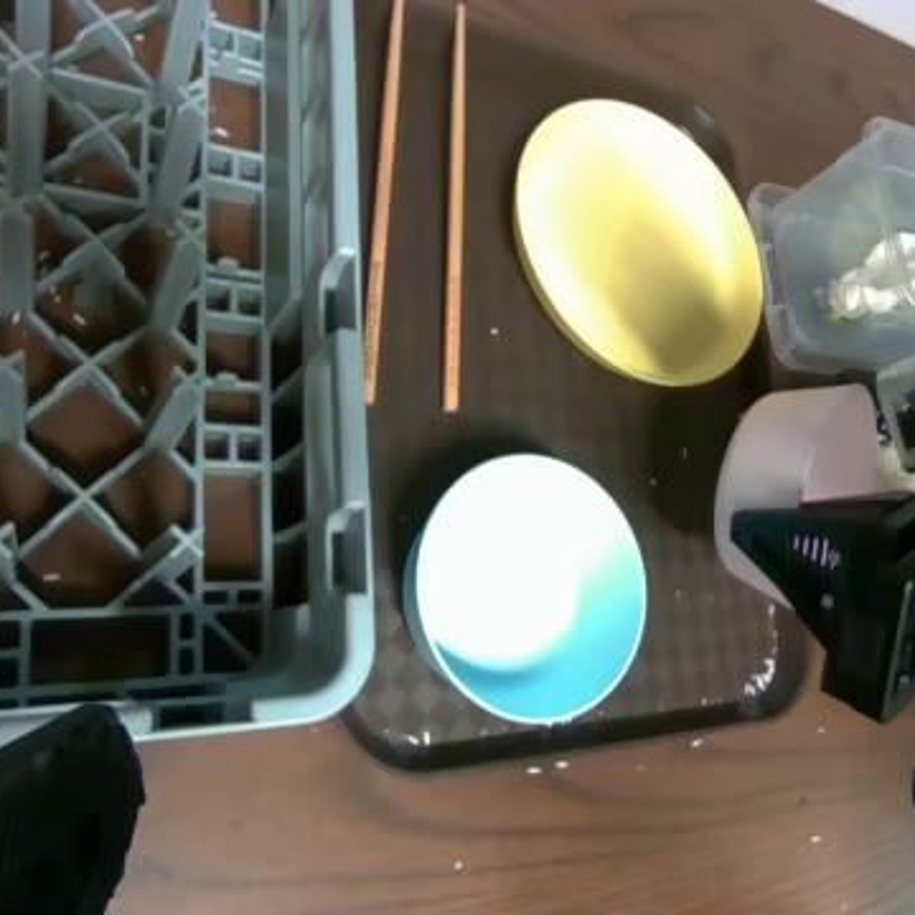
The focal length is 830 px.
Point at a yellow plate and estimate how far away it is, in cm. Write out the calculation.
Location: (639, 250)
Edges: (558, 109), (711, 376)
Size in the image = sqrt((711 - 558)^2 + (376 - 109)^2) = 308 px
Real size: about 18.2 cm
Depth = focal length * real size / size in the image = 830 * 18.2 / 308 = 49.0 cm
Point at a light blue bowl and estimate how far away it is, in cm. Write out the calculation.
Location: (524, 570)
Edges: (433, 515), (628, 662)
Size in the image = sqrt((628 - 433)^2 + (662 - 515)^2) = 244 px
Real size: about 11.4 cm
Depth = focal length * real size / size in the image = 830 * 11.4 / 244 = 38.8 cm
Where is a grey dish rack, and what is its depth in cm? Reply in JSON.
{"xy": [39, 331], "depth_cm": 32.3}
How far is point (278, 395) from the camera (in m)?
0.353
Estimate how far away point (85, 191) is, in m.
0.341
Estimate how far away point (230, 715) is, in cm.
25.6
